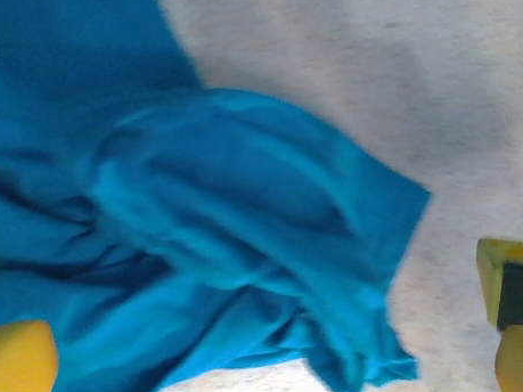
Question: Gripper needs to go left or right to reach the fabric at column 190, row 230?
Answer: left

Question: Report the distance the fabric lies ahead of the fingertips along the gripper's heading.
Answer: roughly 9.5 cm

